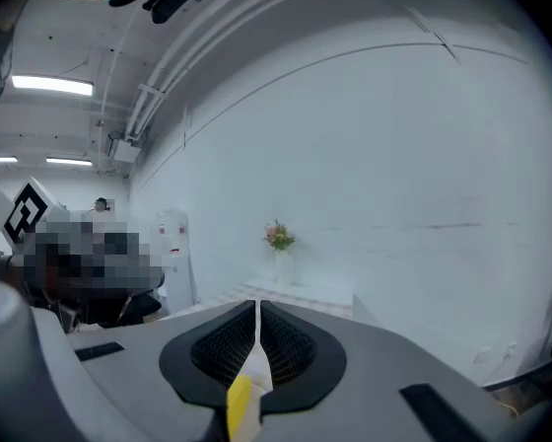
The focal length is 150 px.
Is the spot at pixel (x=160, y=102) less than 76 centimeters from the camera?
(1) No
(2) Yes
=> 1
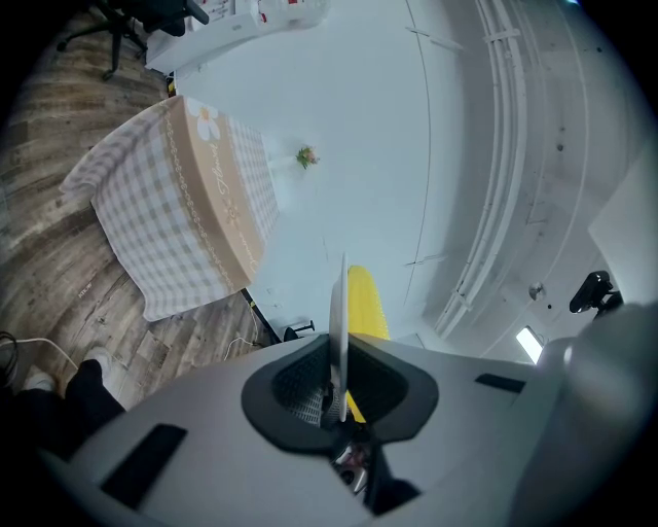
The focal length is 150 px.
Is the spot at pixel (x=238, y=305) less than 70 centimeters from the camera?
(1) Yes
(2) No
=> 2
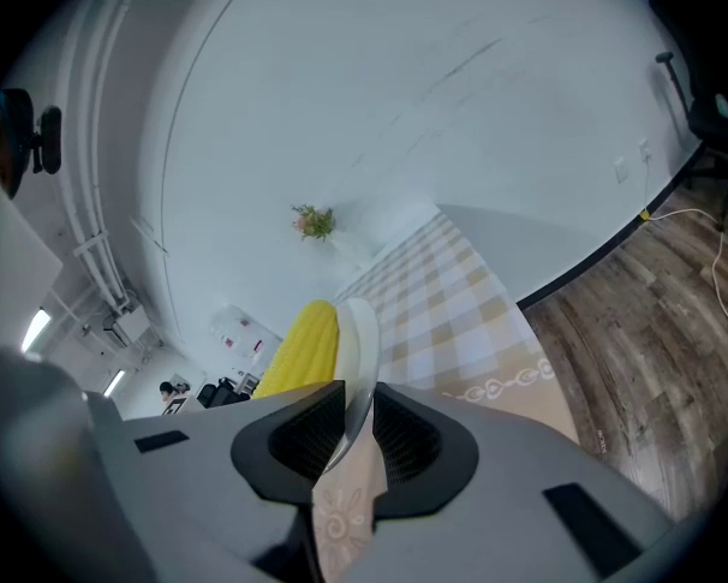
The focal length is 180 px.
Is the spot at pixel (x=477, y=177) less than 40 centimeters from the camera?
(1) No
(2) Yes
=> 1
